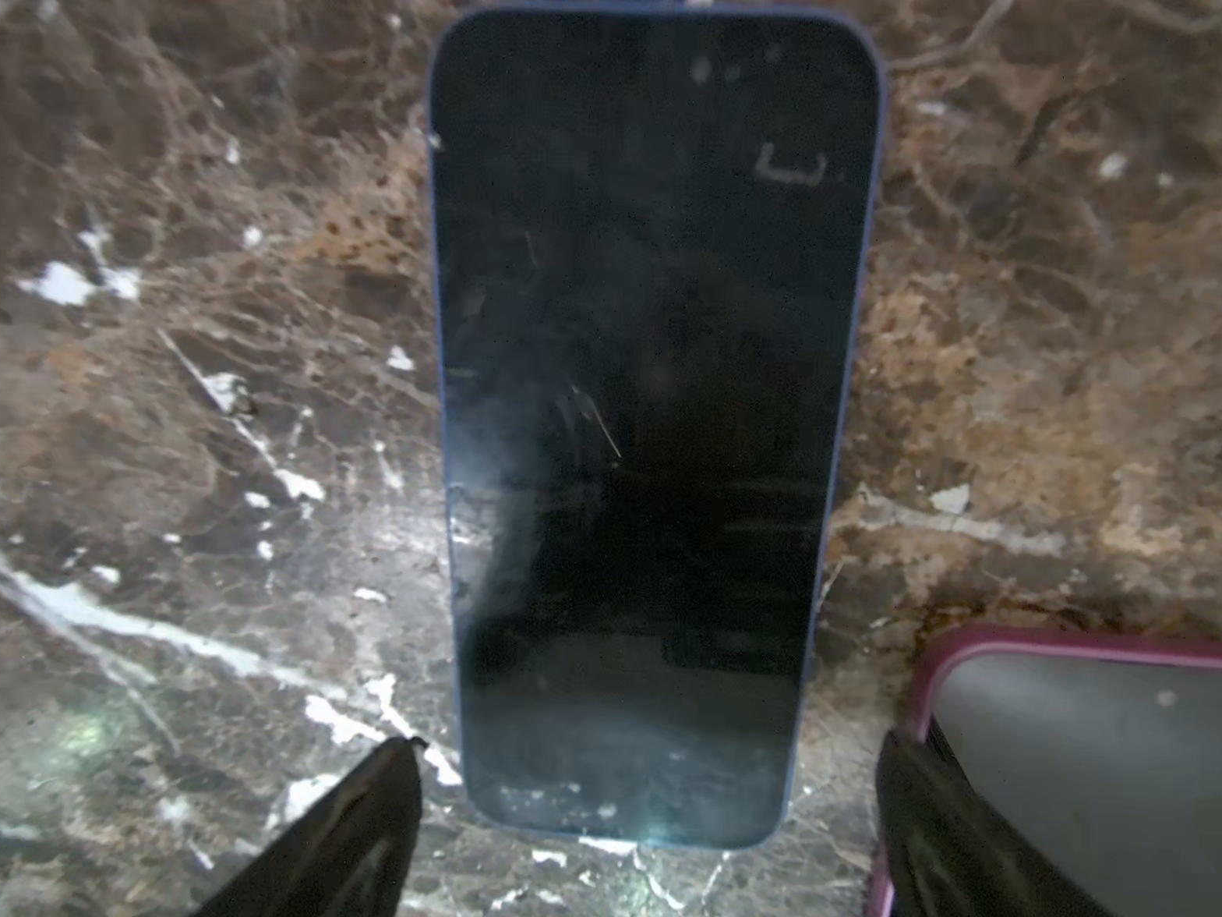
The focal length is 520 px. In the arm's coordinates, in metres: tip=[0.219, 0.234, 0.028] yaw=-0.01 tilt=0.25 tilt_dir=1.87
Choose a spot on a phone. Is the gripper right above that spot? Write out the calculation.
Phone: pixel (657, 144)
Where the gripper would land: (648, 709)
Gap right in the picture: about 0.001 m
Gap up in the picture: about 0.098 m
Picture right, in the arm's axes = (cos(yaw), sin(yaw)) = (cos(-0.01), sin(-0.01)) = (1.000, -0.010)
Picture up, in the arm's axes = (-sin(yaw), cos(yaw)) = (0.010, 1.000)
Move = gap right * picture right + gap up * picture up = 0.001 * (1.000, -0.010) + 0.098 * (0.010, 1.000) = (0.002, 0.098) m
Goal = tip + move = (0.219, 0.234) + (0.002, 0.098) = (0.221, 0.332) m
Distance to move = sqrt(0.002^2 + 0.098^2) = 0.098 m
Lined up (within 0.02 m)? 0.098 >= 0.02, so no
